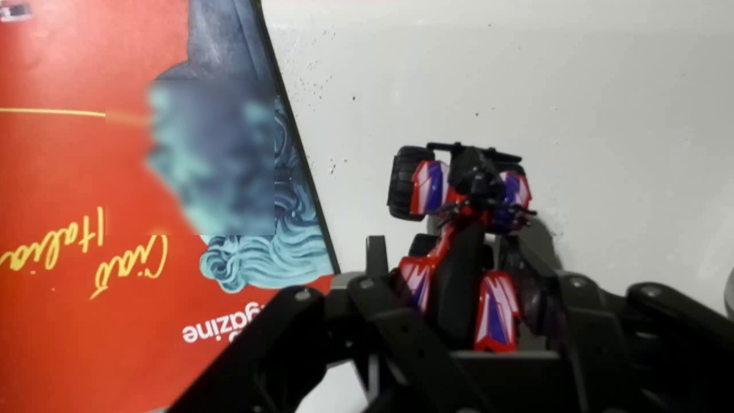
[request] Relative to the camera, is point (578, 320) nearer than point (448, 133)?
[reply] yes
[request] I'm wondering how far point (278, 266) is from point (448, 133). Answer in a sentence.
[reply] The 3D distance between point (448, 133) and point (278, 266) comes to 11.3 cm.
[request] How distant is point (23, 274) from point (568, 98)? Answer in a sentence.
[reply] The straight-line distance between point (568, 98) and point (23, 274) is 29.7 cm.
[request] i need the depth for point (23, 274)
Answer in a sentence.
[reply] The distance between the lens and point (23, 274) is 21.8 cm.
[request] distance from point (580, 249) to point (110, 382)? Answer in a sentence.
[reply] Point (580, 249) and point (110, 382) sit about 25.7 cm from each other.
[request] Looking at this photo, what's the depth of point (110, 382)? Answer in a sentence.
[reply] The distance from the camera to point (110, 382) is 22.2 cm.
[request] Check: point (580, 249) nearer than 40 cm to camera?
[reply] yes
